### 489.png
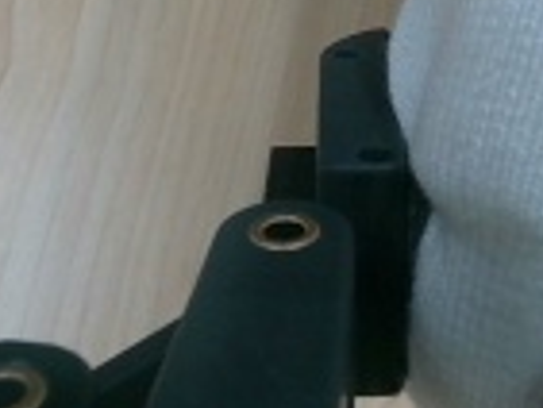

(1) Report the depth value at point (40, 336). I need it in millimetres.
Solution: 183 mm
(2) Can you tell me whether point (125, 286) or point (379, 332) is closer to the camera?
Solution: Point (379, 332)
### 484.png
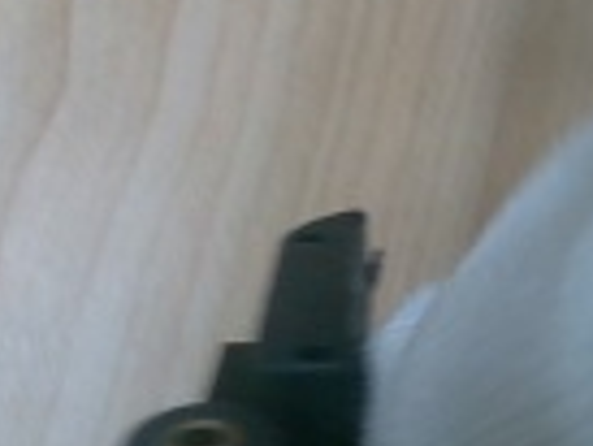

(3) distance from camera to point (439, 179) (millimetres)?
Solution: 146 mm
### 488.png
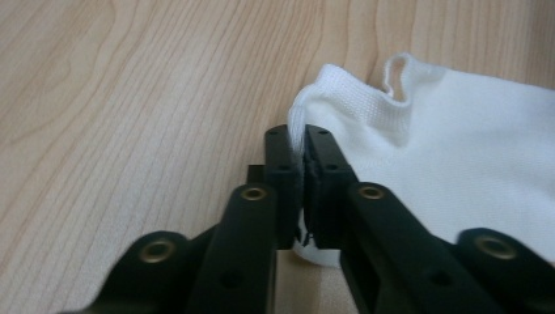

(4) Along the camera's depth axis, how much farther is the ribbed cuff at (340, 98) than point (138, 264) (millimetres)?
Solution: 54 mm
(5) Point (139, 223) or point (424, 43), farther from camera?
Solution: Point (424, 43)
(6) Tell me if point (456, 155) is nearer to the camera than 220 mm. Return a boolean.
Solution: True
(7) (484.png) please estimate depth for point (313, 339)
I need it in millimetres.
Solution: 87 mm
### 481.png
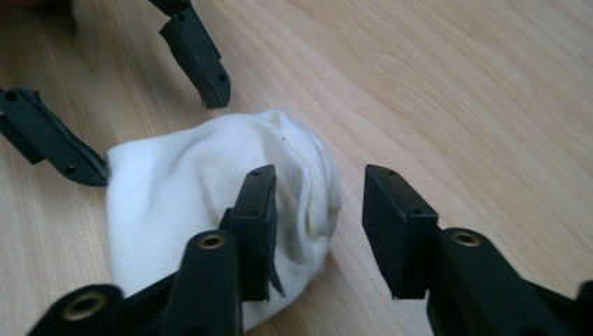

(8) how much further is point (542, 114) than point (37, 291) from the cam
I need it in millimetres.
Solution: 77 mm
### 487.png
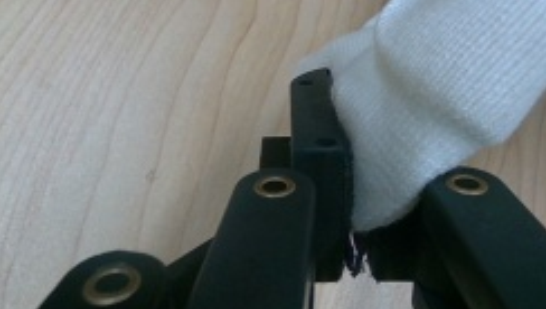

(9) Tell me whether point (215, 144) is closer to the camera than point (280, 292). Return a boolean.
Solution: False
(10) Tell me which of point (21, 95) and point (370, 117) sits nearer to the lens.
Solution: Point (370, 117)
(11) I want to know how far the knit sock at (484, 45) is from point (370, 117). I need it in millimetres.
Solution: 23 mm
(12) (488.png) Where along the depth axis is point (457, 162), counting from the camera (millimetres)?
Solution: 106 mm
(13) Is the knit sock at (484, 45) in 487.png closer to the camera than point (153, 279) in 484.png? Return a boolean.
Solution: True
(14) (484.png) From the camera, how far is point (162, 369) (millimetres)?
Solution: 134 mm
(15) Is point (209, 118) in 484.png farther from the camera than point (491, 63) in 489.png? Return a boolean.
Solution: True
